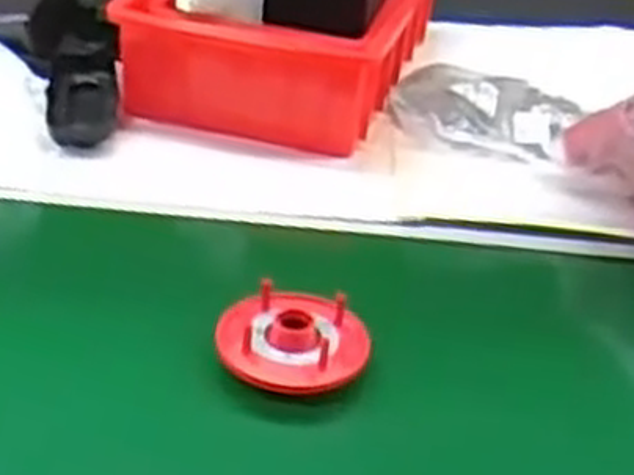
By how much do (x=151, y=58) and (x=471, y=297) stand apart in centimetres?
30.9

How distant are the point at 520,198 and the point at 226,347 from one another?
0.28 m

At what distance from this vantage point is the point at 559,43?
3.521 feet

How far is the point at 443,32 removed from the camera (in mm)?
1101

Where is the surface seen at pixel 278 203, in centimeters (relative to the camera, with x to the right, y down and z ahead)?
(-2.7, -2.4, 83.3)

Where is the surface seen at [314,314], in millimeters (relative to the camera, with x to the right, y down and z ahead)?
(-1, 43, 663)

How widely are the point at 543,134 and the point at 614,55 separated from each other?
173mm

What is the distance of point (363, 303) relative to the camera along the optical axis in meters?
0.95

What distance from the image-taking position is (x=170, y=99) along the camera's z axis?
2.900 feet

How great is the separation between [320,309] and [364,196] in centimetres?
18.9

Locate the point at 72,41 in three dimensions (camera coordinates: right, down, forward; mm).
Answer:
(-214, -172, 1026)

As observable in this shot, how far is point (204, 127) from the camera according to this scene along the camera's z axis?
881mm

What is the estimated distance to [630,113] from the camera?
787 mm

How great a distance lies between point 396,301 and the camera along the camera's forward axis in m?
0.95

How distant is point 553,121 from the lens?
0.93 m

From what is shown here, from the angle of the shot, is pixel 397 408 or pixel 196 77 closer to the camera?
pixel 196 77

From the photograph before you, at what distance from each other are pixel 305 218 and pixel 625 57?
37.2 centimetres

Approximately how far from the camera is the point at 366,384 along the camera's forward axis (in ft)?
3.18

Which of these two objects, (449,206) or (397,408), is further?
(397,408)

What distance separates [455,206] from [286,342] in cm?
22.3
